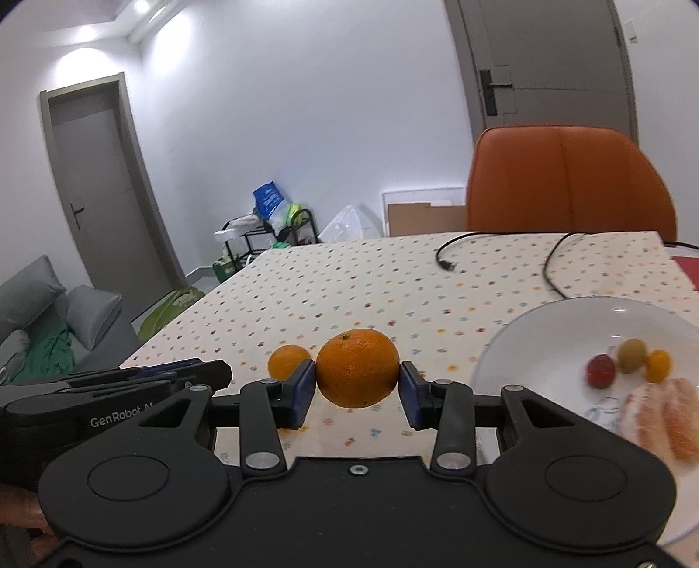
Q1. Measured side to side, is the dimpled orange at (x=357, y=368) larger than 0.7 in?
A1. yes

Q2. Farther one, the tablecloth at (x=350, y=289) or the white plate at (x=546, y=323)?
A2. the tablecloth

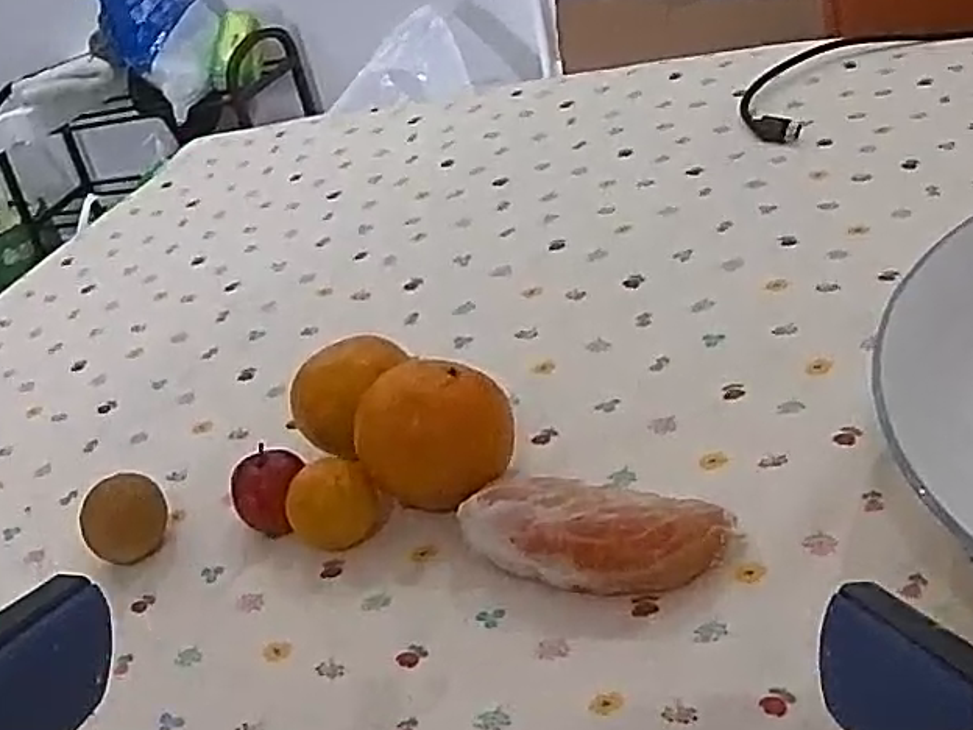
Q3. Measured side to side, is the peeled segment at (x=597, y=532) larger than 0.6 in?
A3. yes

Q4. Farther one, the cherry-like fruit at (x=264, y=485) or the plate at (x=969, y=406)?
A4. the cherry-like fruit

